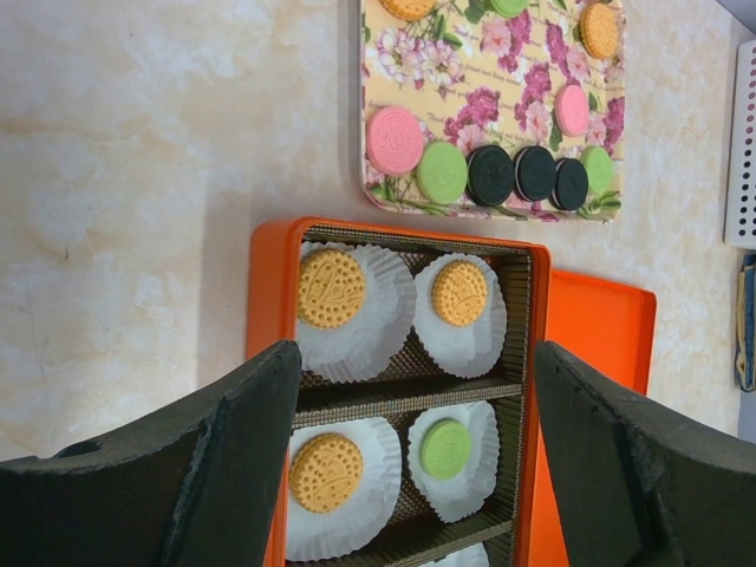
[request] Left or right: where is the black cookie at <491, 165> relative to the jaws?
[reply] right
[request] By how much, and which way, is the paper cup at <331, 534> off to the side of the gripper? (in inches) Roughly is fine.
[reply] 2 inches left
[request] The floral board at <474, 67>: left or right of the hand?
[reply] right
[request] Give me the fingertip distance to the pink cookie at <393, 124>. (in inches) Roughly is fine.
[reply] about 9 inches
[request] If we only count the gripper's forward direction, how far is the floral board at <474, 67> from the fingertips? (in inches) Roughly is fine.
[reply] about 12 inches
